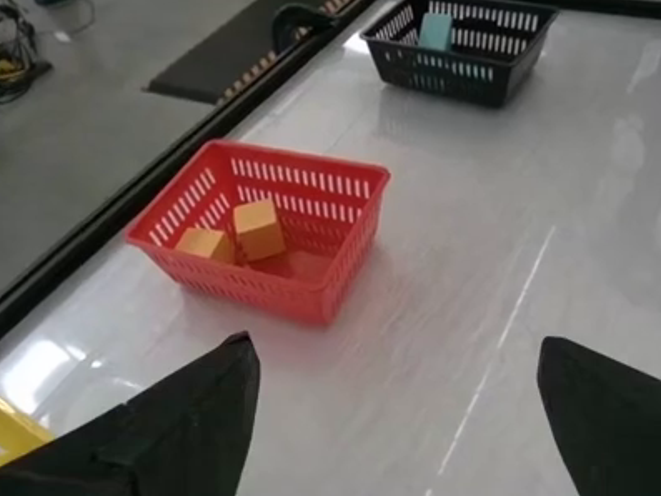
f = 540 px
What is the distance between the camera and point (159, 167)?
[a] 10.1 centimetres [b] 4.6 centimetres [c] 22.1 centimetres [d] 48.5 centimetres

d

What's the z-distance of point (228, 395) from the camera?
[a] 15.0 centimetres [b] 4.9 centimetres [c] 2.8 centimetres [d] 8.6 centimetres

d

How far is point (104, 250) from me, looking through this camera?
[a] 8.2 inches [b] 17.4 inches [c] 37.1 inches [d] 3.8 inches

b

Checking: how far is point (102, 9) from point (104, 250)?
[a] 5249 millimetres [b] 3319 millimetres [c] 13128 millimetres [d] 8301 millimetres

b

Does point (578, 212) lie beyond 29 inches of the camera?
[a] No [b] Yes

a

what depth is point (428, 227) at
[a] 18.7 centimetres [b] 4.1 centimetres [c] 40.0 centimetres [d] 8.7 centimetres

c

